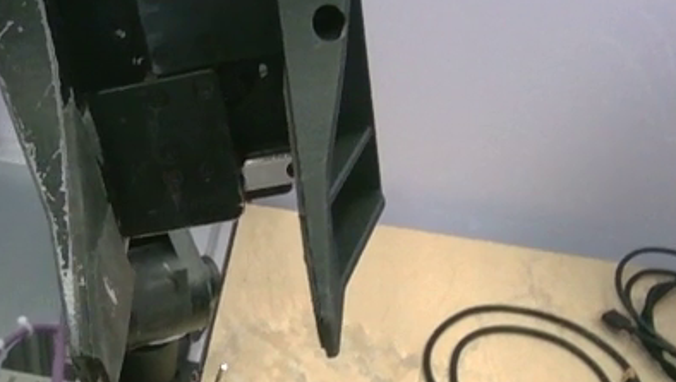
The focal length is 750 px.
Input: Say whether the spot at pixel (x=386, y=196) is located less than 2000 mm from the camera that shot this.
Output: yes
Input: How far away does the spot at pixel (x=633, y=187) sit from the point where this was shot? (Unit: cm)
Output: 76.9 cm
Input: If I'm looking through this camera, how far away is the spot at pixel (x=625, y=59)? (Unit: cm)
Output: 70.3 cm
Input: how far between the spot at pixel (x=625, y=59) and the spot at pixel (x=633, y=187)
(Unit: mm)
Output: 132 mm
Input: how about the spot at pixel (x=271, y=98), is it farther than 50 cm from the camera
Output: no
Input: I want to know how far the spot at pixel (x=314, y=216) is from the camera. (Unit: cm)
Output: 17.3 cm
